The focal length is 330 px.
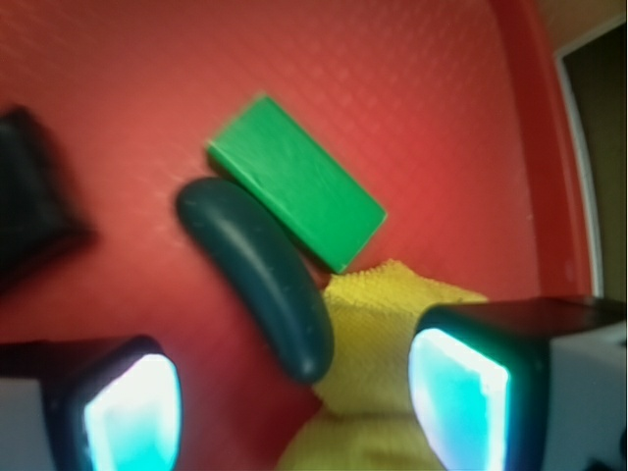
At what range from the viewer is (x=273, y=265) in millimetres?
92

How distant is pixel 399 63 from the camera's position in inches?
5.43

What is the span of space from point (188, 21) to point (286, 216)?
3.33 inches

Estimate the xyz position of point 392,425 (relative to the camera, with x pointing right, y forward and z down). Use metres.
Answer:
(0.028, 0.092, 0.054)

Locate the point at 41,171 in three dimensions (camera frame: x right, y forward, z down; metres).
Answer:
(-0.070, 0.083, -0.019)

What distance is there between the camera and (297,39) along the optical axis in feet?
0.416

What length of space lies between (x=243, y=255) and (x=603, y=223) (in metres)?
0.203

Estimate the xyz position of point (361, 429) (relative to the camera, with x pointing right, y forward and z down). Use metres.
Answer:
(0.018, 0.091, 0.055)

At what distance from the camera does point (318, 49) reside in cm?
12.9

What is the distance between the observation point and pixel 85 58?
0.106m

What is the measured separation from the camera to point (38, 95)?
3.97 inches

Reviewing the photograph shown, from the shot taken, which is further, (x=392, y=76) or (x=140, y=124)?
(x=392, y=76)

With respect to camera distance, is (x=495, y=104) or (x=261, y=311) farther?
(x=495, y=104)

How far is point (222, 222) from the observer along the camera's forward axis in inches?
3.62

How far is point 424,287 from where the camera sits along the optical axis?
0.113 m

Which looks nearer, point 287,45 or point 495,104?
point 287,45

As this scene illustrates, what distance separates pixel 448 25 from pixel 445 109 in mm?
46

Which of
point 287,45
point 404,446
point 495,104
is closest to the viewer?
point 404,446

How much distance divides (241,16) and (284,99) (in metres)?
0.037

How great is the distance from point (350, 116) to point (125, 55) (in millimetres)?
87

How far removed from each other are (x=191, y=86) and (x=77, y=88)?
0.128ft

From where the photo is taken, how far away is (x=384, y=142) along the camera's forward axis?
0.435 ft

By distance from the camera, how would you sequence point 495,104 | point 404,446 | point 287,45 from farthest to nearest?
1. point 495,104
2. point 287,45
3. point 404,446
